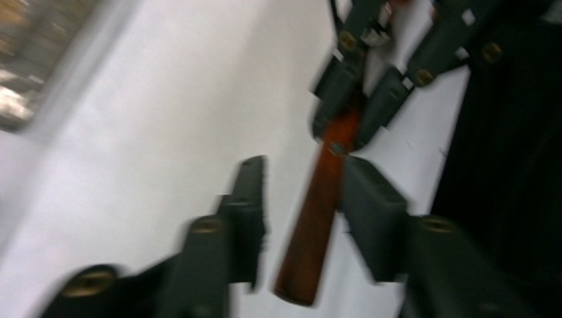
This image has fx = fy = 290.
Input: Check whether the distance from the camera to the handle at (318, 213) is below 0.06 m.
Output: nope
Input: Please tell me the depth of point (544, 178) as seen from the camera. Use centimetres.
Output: approximately 14.6 cm
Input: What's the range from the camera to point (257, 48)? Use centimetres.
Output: approximately 19.0 cm
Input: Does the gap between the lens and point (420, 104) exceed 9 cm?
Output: yep
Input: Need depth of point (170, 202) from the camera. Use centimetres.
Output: approximately 16.9 cm
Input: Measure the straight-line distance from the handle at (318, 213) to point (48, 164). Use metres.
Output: approximately 0.182 m
